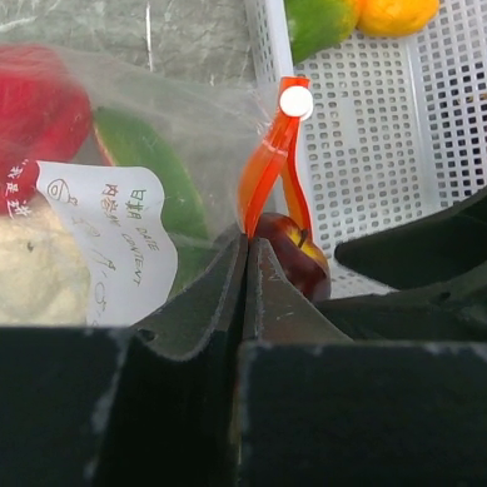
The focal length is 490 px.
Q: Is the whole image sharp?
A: No, the image looks somewhat soft, with little fine detail.
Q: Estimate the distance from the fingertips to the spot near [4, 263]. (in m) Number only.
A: 0.190
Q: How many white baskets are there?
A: There is one white basket.
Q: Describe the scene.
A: A dark gripper reaches over a grey surface, holding an orange strip with a white round spot on it. To the left is a clear plastic bag with a white label and red, green and pale items showing through, and a dark red fruit sits just behind the gripper tips. A white perforated basket at the upper right has green and orange produce in it.
